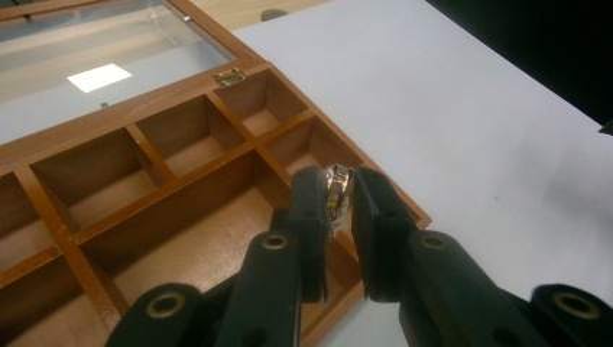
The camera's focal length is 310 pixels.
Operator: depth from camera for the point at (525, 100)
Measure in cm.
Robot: 43.1 centimeters
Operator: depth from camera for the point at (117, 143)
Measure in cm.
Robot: 22.1 centimeters
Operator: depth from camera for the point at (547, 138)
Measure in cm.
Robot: 39.8 centimeters
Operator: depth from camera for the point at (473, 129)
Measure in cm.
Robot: 37.6 centimeters
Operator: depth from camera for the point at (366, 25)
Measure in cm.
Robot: 43.9 centimeters
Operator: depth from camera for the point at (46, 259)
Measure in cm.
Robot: 16.3 centimeters
